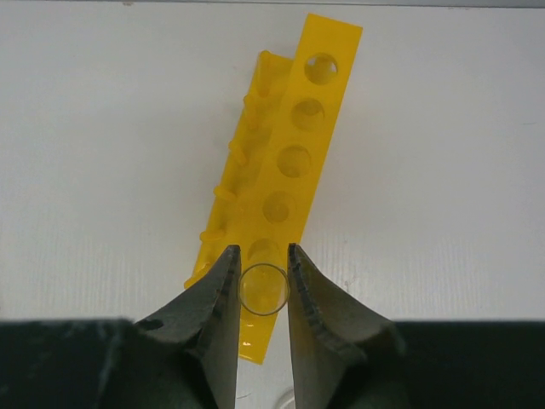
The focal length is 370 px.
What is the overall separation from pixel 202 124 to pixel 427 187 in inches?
8.24

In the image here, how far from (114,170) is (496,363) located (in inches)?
13.46

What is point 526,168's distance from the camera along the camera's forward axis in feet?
1.08

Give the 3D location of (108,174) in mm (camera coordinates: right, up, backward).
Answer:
(-148, 27, -329)

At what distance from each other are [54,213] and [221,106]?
0.18 metres

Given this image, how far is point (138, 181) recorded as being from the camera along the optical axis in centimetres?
32.9

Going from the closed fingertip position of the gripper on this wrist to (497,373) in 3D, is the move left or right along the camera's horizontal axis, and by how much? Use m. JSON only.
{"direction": "right", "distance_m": 0.023}

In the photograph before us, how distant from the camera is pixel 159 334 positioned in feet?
0.22

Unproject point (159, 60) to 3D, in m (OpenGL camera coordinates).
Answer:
(-0.103, 0.131, -0.335)

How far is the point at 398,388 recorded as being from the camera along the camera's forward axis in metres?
0.04

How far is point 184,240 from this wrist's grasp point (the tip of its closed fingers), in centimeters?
19.3

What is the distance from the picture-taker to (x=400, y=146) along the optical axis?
33.0 centimetres

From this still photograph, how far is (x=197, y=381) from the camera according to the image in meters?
0.06

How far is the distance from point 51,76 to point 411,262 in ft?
1.21

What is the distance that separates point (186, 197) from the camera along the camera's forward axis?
32.8 cm

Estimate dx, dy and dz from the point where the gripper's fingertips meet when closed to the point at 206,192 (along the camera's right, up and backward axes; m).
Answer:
(-0.056, 0.029, -0.179)

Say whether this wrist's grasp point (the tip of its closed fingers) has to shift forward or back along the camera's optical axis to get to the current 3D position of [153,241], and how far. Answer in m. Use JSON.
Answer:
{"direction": "forward", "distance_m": 0.177}

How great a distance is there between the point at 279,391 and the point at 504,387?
0.32 m

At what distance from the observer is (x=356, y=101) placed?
33.2 centimetres

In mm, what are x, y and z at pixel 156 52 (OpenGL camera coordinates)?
(-107, 139, -335)

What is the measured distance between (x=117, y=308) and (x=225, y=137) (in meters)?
0.18

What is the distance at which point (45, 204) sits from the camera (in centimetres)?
32.8
